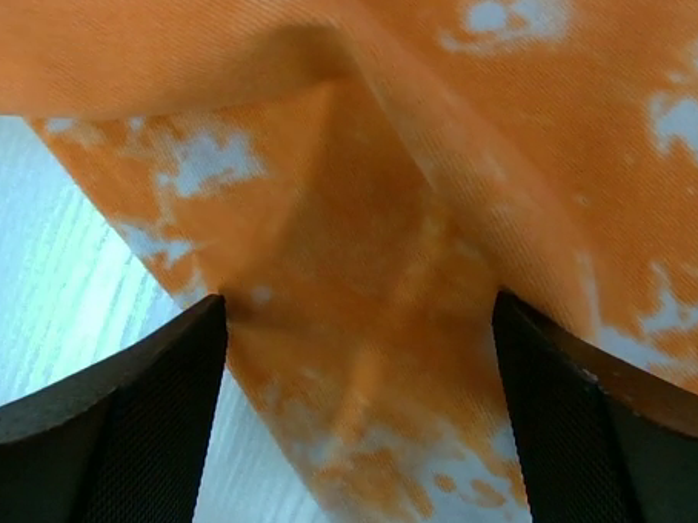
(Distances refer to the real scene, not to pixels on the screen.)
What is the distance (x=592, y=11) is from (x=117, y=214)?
123mm

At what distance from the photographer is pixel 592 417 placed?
89 millimetres

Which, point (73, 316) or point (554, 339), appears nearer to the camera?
point (554, 339)

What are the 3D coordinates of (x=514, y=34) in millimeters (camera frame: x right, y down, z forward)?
(38, -53, 135)

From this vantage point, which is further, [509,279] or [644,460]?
[509,279]

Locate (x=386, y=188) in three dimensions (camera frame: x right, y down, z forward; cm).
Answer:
(0.9, -1.7, 14.1)

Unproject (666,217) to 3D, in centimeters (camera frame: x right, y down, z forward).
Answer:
(7.6, -1.0, 14.1)

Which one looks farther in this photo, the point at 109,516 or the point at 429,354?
the point at 429,354

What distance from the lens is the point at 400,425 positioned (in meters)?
0.153

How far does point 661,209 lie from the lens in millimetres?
141

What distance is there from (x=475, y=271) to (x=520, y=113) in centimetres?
3.9

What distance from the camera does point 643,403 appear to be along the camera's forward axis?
0.275ft

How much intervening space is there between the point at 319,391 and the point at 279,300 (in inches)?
1.00

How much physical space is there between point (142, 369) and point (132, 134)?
6.6 centimetres

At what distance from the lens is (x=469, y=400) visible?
14.9 cm

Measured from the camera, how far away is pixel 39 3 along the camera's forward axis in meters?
0.129

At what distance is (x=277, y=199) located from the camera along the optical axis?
14.3cm

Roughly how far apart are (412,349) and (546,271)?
3.8 centimetres

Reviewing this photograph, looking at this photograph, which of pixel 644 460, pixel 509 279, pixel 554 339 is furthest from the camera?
pixel 509 279

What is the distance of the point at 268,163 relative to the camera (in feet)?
0.467

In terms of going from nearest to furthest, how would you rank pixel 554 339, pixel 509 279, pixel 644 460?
1. pixel 644 460
2. pixel 554 339
3. pixel 509 279

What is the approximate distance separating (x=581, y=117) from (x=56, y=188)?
5.08 inches

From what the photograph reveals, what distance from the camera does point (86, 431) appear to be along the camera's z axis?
0.260ft
